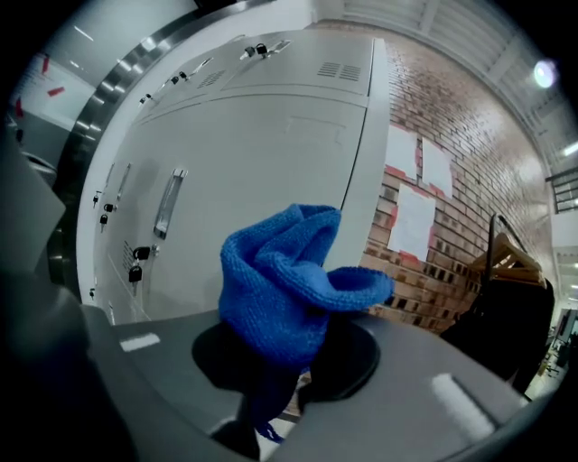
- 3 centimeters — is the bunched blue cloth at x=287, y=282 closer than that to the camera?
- no
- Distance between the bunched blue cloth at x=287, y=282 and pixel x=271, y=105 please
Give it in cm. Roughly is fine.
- Close to 21 centimeters.
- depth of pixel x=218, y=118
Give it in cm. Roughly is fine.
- It's roughly 16 centimeters from the lens.
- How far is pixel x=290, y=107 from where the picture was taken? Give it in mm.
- 140 millimeters.
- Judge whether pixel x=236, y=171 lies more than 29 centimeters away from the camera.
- no
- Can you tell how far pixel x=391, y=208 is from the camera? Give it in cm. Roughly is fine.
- 50 centimeters.
